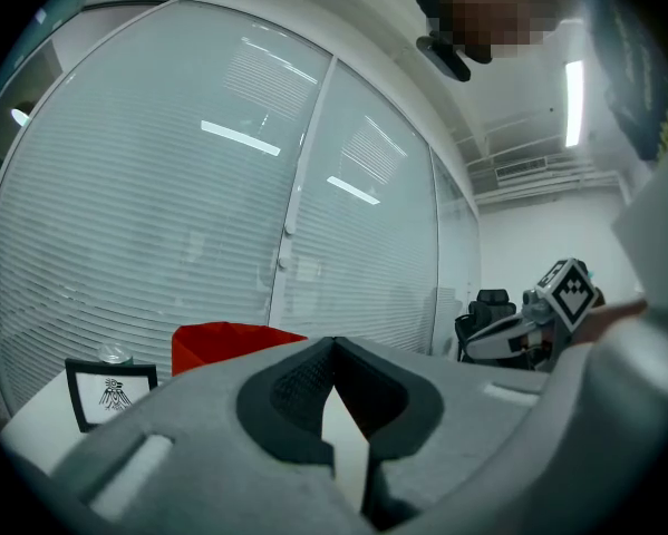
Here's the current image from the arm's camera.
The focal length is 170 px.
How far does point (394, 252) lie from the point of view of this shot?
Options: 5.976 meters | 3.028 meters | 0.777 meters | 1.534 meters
0.777 meters
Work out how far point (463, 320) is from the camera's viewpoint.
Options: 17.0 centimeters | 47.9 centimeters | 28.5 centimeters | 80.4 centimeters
80.4 centimeters
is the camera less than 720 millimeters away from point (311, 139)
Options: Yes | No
Yes
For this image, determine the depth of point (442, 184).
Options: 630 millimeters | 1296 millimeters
1296 millimeters
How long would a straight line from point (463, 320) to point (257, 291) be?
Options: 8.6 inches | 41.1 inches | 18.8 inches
41.1 inches
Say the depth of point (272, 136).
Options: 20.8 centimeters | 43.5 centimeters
43.5 centimeters
